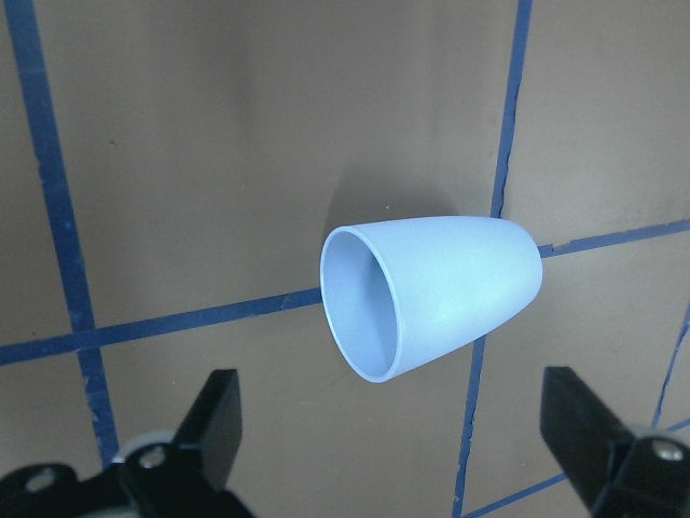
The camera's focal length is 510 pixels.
In the pointing direction, the distance still to close between the jaws and the cup at pixel 413,288 is 67 millimeters.
The TCP must translate sideways to align with the cup at pixel 413,288, by 13 millimeters to the right.
